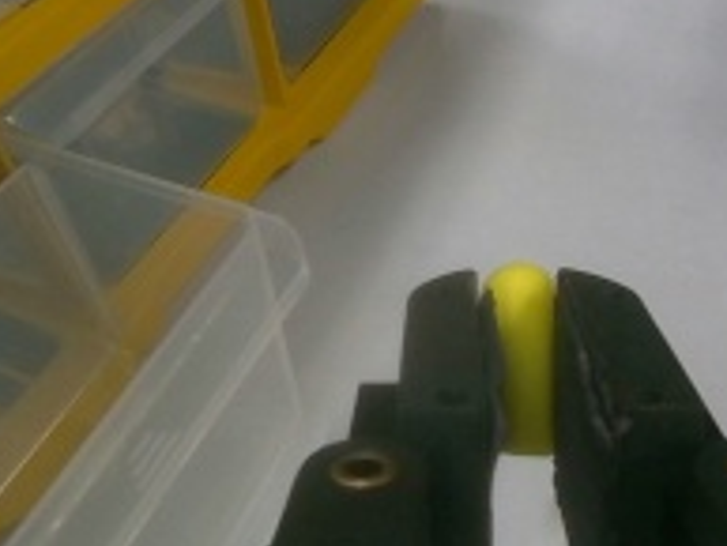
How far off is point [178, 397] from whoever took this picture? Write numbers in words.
Six inches

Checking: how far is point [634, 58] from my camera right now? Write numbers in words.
Fifteen inches

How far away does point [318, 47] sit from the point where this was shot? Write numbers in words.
Fourteen inches

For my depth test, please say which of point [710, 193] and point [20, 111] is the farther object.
Point [710, 193]

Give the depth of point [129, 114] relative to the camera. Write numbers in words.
Eleven inches

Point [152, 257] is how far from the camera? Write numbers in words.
Nine inches

